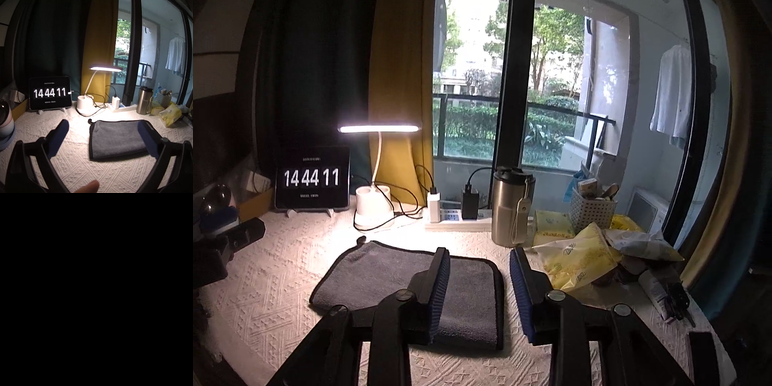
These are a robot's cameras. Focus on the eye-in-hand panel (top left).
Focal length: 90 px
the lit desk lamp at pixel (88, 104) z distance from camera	0.500m
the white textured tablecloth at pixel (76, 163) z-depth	0.212m
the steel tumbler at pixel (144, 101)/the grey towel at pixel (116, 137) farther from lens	The steel tumbler
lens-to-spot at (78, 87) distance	0.554m
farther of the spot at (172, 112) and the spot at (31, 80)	The spot at (31, 80)
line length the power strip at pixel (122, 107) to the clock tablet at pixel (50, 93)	0.424m
